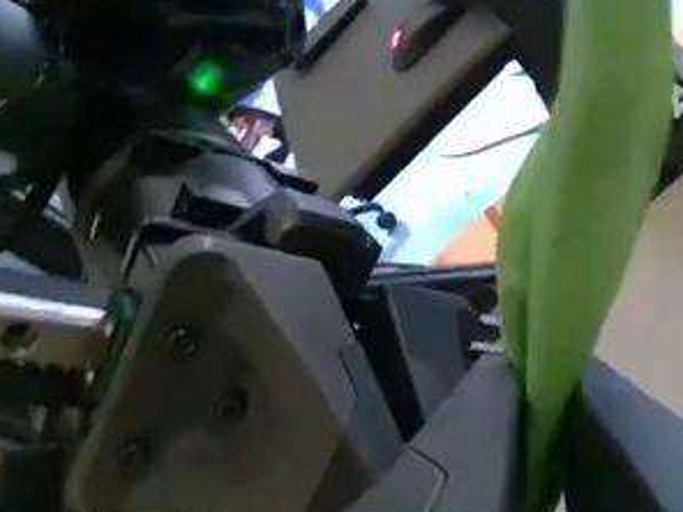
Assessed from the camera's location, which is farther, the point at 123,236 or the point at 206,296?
the point at 123,236

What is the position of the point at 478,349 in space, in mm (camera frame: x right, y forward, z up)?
(29, 153, -19)

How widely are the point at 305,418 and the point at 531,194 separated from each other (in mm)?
52

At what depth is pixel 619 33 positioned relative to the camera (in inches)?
3.21

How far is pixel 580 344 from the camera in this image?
9.0cm

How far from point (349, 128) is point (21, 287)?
94.3 cm

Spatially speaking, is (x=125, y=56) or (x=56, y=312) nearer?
(x=56, y=312)

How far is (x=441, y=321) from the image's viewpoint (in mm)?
154

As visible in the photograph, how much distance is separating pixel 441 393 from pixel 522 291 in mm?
46

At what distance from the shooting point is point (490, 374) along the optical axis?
0.093 metres

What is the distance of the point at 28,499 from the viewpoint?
14.8cm

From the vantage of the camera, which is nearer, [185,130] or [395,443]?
[395,443]

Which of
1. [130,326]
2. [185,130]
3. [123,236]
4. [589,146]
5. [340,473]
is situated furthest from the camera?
[185,130]

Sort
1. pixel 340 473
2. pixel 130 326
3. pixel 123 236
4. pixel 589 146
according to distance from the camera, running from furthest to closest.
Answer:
pixel 123 236, pixel 130 326, pixel 340 473, pixel 589 146

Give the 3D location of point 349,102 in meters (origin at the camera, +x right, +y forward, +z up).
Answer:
(0.017, 1.109, 0.223)

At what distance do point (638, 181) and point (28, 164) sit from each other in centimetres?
15.8

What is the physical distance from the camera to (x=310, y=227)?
0.525 ft

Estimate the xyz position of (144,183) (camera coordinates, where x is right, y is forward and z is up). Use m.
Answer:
(-0.045, 0.190, 0.017)

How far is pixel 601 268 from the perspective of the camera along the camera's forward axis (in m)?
0.088

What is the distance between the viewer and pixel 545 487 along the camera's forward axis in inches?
3.62

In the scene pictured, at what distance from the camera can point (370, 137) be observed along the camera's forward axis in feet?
3.242

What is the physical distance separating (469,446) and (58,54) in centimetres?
16.6

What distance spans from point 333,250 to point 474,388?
0.254 feet
